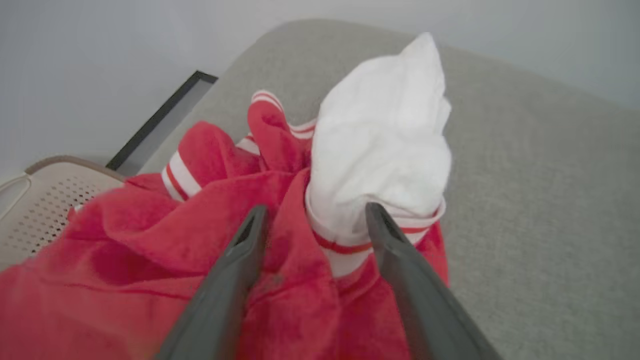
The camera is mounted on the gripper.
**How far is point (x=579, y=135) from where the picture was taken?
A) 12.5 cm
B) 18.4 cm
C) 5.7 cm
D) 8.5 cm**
B)

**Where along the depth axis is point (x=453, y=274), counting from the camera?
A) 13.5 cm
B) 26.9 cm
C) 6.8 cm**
A)

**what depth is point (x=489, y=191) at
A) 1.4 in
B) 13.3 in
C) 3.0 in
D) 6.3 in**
D)

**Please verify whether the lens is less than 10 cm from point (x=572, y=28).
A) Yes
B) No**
B)

